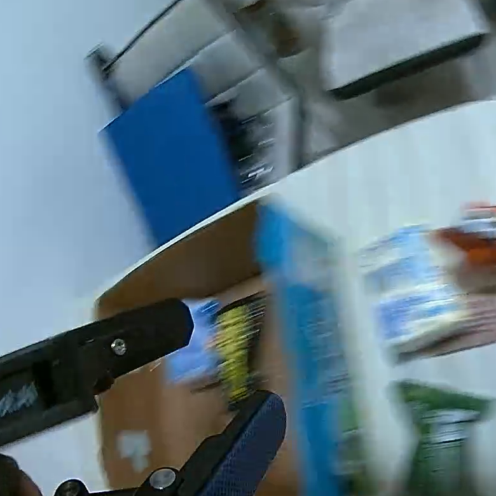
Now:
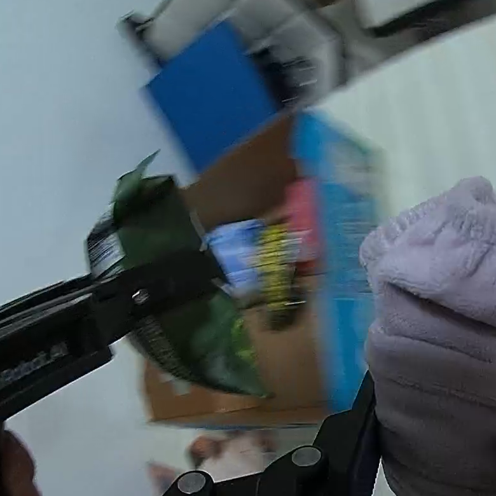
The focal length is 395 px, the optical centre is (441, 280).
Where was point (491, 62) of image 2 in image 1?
[455, 156]
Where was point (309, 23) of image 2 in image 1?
[270, 79]
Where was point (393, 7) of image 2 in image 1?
[356, 70]
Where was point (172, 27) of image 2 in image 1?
[137, 68]
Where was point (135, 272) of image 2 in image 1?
moved
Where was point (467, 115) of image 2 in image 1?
[429, 211]
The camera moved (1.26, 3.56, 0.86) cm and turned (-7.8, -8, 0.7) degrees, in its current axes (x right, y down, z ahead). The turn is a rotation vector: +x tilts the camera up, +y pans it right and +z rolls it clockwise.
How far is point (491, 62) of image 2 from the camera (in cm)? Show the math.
Same point in image 1: (455, 156)
Lens distortion: too large to triangulate
Estimated depth ≈ 30.3 cm
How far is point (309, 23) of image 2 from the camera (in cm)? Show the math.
Same point in image 1: (270, 79)
Lens distortion: too large to triangulate
Estimated depth ≈ 76.6 cm
